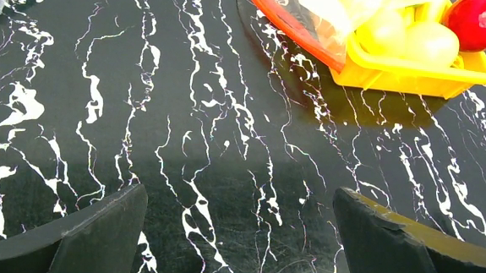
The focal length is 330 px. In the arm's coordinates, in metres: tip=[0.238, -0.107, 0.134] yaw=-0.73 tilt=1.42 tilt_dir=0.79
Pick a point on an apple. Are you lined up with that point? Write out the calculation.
Apple: at (480, 19)
Spot straight below the gripper: (186, 260)
Gap right in the image ≈ 0.321 m
Gap up in the image ≈ 0.302 m
Image right, in the arm's axes = (cos(yaw), sin(yaw)) = (cos(-0.73), sin(-0.73)) = (0.745, -0.667)
Image up, in the arm's axes = (-sin(yaw), cos(yaw)) = (0.667, 0.745)
Move = gap right × image right + gap up × image up = 0.321 × (0.745, -0.667) + 0.302 × (0.667, 0.745) = (0.441, 0.011) m
Target = tip + move = (0.238, -0.107) + (0.441, 0.011) = (0.679, -0.096) m
Length of the move = √(0.441² + 0.011²) = 0.441 m
Lined up (within 0.02 m)? 0.441 ≥ 0.02, so no
